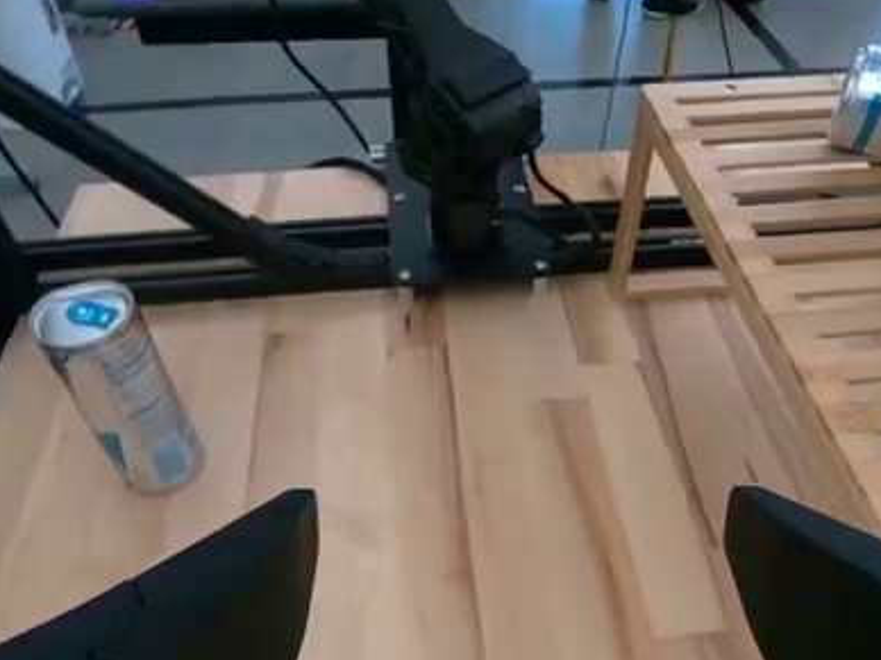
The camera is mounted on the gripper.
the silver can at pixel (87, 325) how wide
About 5.0 centimetres.

